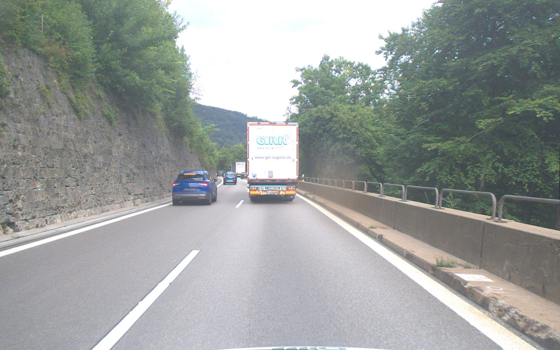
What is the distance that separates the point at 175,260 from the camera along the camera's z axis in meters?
8.28

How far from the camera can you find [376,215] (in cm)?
1451

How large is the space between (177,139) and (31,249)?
2855cm

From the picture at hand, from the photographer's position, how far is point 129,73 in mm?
21100

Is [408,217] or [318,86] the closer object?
[408,217]

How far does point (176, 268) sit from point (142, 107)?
2025 cm

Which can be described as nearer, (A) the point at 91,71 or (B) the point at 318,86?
(A) the point at 91,71

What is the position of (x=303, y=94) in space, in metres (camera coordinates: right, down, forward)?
(2.55, -10.17, 64.31)

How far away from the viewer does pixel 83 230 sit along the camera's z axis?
492 inches

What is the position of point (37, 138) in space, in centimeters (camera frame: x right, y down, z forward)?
(-691, -89, 1318)

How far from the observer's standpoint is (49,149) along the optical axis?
45.3 ft

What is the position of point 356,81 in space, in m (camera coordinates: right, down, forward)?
(10.60, -12.69, 69.21)

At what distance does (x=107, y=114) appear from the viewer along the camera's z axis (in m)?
19.6

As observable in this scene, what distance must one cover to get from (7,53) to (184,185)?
382 inches

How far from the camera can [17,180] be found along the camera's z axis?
461 inches

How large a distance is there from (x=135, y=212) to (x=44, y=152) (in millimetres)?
5364

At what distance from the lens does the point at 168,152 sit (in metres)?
31.6

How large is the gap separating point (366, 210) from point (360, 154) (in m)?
41.9

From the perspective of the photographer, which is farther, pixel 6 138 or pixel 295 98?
pixel 295 98

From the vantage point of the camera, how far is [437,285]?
6.54 m

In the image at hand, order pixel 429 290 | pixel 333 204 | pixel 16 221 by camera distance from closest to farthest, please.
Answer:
pixel 429 290 < pixel 16 221 < pixel 333 204

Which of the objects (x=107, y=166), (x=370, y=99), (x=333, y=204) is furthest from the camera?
(x=370, y=99)

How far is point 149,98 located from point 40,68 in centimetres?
764
